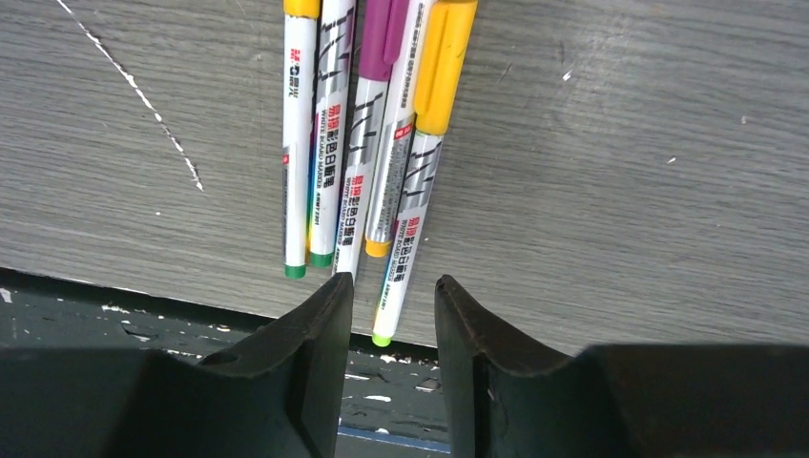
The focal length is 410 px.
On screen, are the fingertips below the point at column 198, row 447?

No.

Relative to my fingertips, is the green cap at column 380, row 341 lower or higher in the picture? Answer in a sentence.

The green cap at column 380, row 341 is lower in the picture.

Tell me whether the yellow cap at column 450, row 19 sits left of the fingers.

no

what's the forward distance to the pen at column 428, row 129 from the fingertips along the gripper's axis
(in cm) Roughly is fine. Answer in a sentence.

In the pointing direction, the distance still to close between the jaws and the pen at column 428, row 129 is 3 cm.

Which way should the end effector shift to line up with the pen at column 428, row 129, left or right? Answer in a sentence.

Aligning the TCP with the pen at column 428, row 129 requires a shift to the right.

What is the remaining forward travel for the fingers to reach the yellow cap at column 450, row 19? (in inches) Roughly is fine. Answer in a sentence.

Along the tool axis, the yellow cap at column 450, row 19 sits beyond the tool tip by 2 in.

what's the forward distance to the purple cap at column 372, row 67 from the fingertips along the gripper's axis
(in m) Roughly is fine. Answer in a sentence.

In the gripper's forward direction, the gap from the tips to the purple cap at column 372, row 67 measures 0.04 m.

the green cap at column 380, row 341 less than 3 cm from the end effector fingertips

no

